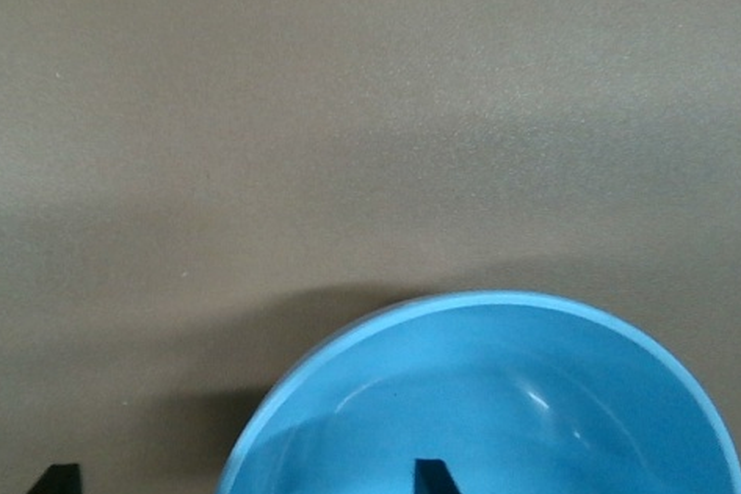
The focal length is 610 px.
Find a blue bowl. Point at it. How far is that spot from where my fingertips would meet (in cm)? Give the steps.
Where the fingertips would meet: at (250, 478), depth: about 16.4 cm
Blue bowl: at (534, 432), depth: about 19.2 cm
Ahead = object depth - fingertip depth = 19.2 - 16.4 = 2.8 cm
Right of the fingertips: about 8.8 cm
Down from the fingertips: about -0.4 cm
Distance = sqrt(ahead^2 + right^2 + down^2) = sqrt(2.8^2 + 8.8^2 + (-0.4)^2) = 9.2 cm
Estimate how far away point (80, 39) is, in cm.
18.1
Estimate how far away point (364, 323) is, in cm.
14.8
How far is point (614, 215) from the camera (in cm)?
19.7
